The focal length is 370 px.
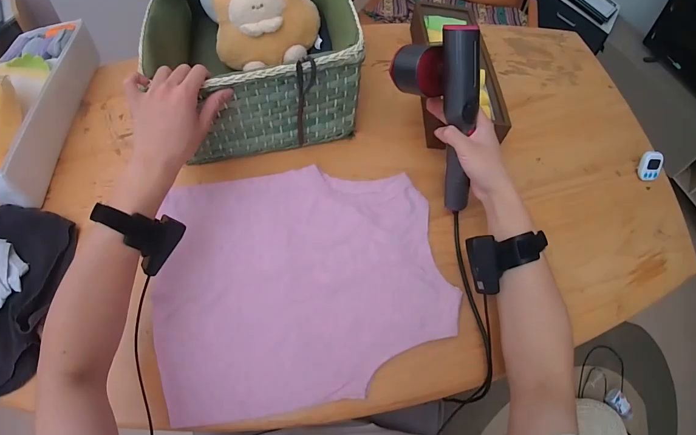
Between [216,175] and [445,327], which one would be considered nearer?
[445,327]

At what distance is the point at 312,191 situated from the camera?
0.52 meters

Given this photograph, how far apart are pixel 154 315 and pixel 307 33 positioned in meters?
0.49

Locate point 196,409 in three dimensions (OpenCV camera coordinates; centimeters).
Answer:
(-18.3, 24.6, 39.6)

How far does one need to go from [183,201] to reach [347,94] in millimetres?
281

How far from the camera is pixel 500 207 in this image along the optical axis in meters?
0.43

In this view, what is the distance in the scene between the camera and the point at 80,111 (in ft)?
1.87

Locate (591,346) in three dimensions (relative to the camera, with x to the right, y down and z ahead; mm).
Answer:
(995, 550, 1219)

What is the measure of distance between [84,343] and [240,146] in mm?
342

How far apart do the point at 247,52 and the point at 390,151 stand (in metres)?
0.28

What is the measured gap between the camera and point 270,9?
0.51 m

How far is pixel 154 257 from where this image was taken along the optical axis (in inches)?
14.67

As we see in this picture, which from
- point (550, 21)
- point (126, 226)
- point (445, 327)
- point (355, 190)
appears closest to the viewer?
point (126, 226)

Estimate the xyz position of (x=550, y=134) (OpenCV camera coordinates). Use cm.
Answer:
(38.7, -14.7, 61.9)

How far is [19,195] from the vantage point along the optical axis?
1.411 ft

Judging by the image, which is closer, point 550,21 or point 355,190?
point 355,190

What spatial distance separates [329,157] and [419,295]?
240mm

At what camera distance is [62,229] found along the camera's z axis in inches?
17.87

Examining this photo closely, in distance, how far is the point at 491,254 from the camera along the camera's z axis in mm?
414

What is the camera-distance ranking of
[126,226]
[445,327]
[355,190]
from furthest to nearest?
[355,190]
[445,327]
[126,226]

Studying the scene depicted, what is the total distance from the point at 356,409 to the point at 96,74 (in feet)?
2.57

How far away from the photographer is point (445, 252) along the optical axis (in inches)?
19.82

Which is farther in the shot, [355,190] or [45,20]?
[45,20]
